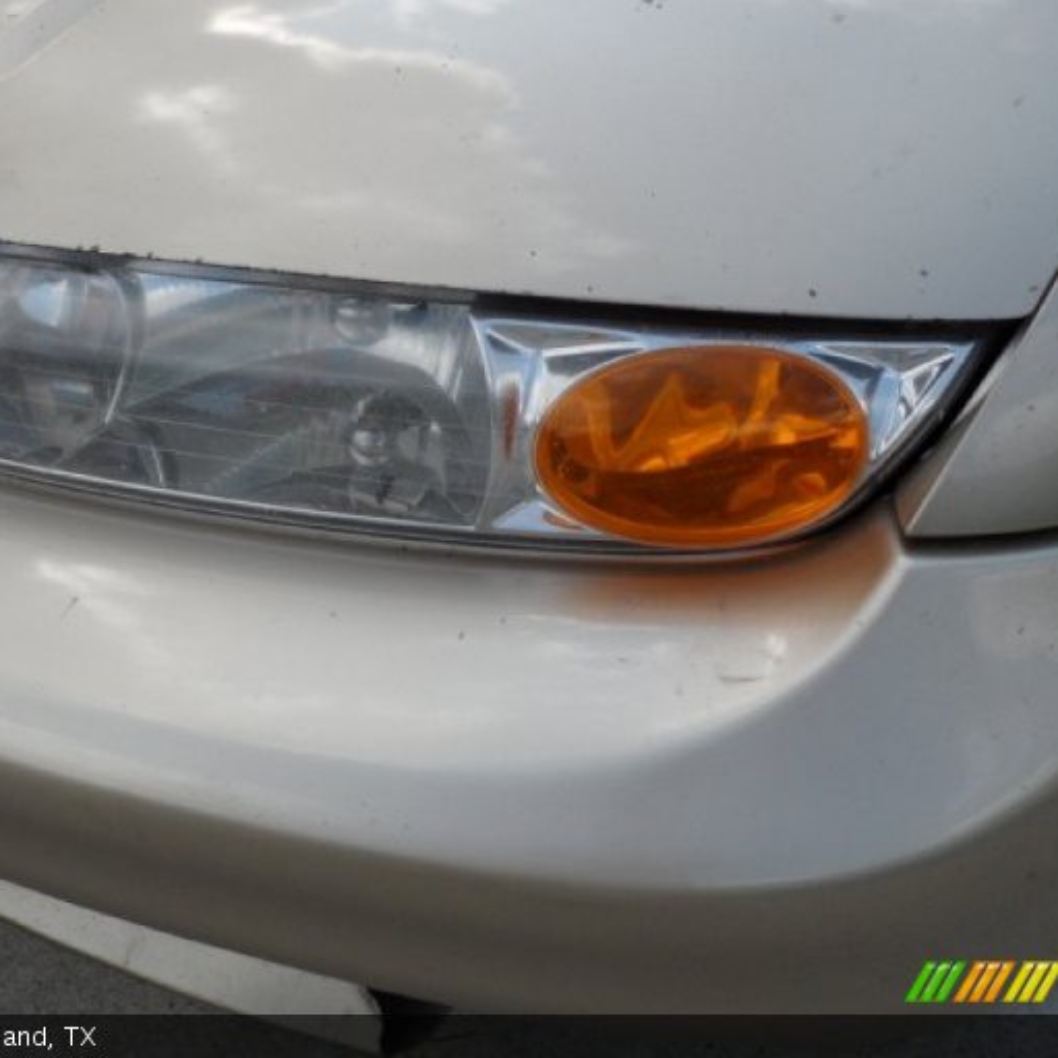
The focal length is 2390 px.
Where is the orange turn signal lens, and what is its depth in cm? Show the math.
Position in the image: (704, 446)
Edge pixels: (535, 454), (866, 437)
Span in pixels = sqrt((866 - 535)^2 + (454 - 437)^2) = 331 px
True span ≈ 13.2 cm
Depth = focal length * true span / span in pixels = 2390 * 13.2 / 331 = 95.3 cm
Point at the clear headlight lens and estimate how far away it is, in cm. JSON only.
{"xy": [375, 400], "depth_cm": 99.2}
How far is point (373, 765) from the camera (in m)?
0.938
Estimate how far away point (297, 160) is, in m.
0.973
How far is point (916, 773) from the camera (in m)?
0.913
